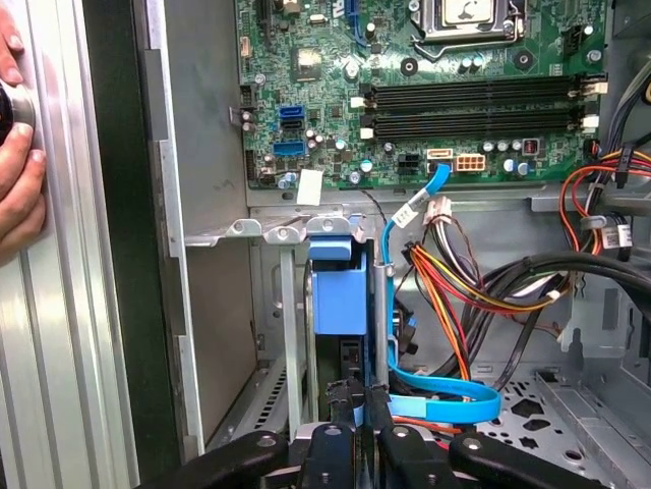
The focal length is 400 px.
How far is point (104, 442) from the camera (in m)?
0.377
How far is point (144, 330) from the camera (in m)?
0.158
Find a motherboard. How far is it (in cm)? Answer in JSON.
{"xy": [364, 92], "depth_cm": 27.0}
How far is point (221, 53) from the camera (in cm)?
26.5
